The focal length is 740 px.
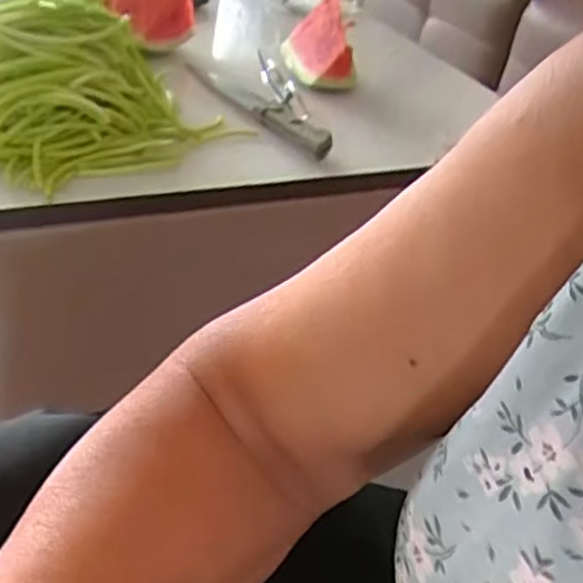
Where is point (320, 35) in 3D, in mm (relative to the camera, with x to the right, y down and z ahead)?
(35, -314, 927)

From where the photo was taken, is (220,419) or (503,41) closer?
(220,419)

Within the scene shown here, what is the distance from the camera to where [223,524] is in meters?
0.29

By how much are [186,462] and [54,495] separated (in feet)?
0.17

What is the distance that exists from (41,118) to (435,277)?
484 millimetres

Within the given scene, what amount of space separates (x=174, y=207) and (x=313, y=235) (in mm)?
174

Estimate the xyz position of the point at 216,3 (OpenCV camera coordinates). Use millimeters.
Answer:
(-124, -477, 1250)

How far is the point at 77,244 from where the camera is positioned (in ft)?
2.16

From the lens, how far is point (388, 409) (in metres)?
0.28

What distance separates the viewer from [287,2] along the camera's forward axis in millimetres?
1246

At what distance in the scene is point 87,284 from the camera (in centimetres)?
71.1

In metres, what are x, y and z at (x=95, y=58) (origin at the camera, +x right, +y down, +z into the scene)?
(-0.180, -0.214, 0.686)

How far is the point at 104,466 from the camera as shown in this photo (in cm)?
28.3

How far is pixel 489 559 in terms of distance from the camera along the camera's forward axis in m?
0.22

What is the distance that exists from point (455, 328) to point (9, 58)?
53.7 centimetres

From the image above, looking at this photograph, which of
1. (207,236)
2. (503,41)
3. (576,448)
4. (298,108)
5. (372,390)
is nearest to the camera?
(576,448)

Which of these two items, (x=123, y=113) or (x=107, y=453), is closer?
(x=107, y=453)

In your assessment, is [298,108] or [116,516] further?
[298,108]

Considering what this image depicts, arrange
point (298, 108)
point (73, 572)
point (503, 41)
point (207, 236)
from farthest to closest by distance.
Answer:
point (503, 41), point (298, 108), point (207, 236), point (73, 572)

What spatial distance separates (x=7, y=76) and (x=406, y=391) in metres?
0.52

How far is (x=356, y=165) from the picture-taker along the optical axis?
190.3 centimetres

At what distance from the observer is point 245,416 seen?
30.2 cm

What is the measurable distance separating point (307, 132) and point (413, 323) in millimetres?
517
